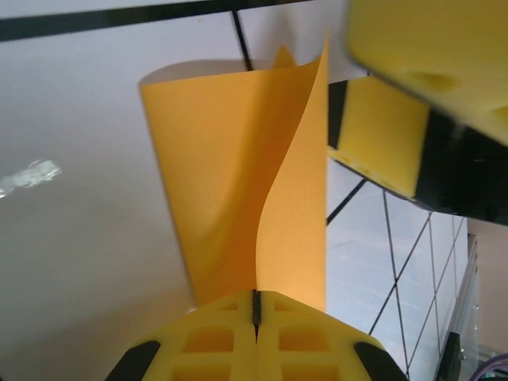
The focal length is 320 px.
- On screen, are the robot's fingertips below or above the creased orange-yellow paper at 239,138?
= Below.
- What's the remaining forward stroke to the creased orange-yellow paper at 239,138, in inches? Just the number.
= 1.2
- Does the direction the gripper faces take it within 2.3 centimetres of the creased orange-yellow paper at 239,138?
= No.
